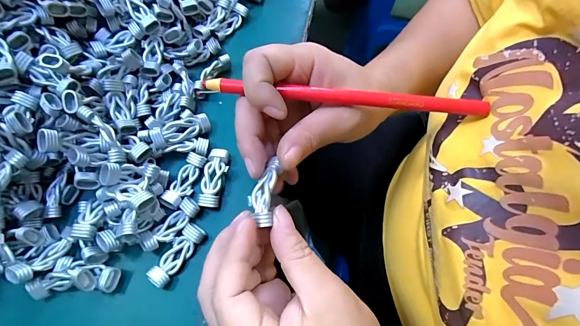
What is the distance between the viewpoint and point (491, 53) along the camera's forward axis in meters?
0.19

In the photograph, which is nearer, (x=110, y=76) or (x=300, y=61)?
(x=300, y=61)

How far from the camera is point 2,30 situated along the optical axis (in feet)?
0.75

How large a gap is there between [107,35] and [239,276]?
0.24 metres

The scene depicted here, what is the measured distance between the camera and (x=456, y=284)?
169 millimetres

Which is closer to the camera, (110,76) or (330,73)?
(330,73)

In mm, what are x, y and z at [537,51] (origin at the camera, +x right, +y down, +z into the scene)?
(126, -57, 168)

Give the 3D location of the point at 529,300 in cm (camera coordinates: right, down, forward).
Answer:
(10.0, 5.8, 13.8)

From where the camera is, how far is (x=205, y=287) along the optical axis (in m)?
0.18

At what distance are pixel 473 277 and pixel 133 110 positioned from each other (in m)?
0.26

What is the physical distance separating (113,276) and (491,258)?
0.22 meters

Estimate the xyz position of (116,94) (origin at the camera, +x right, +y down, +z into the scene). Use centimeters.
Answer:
(-13.4, -5.4, 25.7)

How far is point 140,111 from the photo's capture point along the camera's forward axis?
0.870ft

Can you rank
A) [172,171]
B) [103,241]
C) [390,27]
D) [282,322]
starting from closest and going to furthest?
[282,322] < [103,241] < [172,171] < [390,27]

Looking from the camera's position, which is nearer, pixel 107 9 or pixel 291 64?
pixel 291 64

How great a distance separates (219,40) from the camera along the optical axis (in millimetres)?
309

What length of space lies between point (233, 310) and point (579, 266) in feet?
0.49

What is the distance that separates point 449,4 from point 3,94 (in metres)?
0.35

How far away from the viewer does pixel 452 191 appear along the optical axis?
7.54 inches

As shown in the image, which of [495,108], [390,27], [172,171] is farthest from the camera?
[390,27]

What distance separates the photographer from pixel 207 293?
0.17m

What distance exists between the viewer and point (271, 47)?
0.19 m

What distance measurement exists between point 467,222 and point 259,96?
133 millimetres
